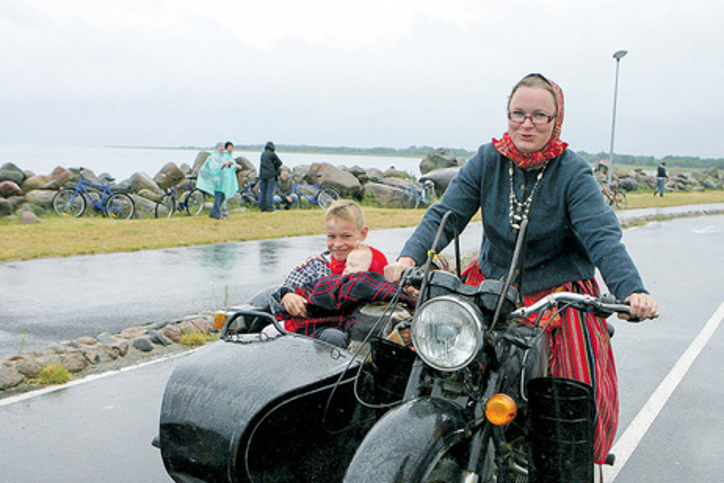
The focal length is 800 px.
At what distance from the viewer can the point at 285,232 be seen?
16996 mm

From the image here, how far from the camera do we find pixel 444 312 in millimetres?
2705

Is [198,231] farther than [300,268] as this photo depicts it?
Yes

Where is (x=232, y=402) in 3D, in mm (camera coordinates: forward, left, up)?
(3093, 503, -625)

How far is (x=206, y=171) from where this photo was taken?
1983 cm

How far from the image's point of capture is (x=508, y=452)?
9.71 ft

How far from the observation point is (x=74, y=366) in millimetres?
6315

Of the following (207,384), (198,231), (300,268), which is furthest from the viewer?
(198,231)

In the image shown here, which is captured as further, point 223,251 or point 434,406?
point 223,251

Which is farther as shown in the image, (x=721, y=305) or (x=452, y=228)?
(x=721, y=305)

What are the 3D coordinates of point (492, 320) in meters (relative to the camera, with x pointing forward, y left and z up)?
(2.80, -0.46, -0.28)

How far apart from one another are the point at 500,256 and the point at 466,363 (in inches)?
42.3

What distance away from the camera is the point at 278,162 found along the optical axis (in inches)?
900

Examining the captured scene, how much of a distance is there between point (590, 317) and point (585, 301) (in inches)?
22.1

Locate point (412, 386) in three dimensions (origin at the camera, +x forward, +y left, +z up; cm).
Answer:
(293, -19, -54)

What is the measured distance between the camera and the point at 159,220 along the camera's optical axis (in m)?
19.1

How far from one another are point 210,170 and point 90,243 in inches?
242

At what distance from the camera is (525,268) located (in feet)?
11.6

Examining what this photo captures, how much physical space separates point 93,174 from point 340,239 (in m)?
21.9

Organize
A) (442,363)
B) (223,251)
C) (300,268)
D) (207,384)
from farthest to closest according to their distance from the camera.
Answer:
1. (223,251)
2. (300,268)
3. (207,384)
4. (442,363)

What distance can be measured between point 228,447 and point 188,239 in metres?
12.6

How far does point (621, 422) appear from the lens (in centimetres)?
549

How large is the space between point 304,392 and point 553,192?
1.35 m
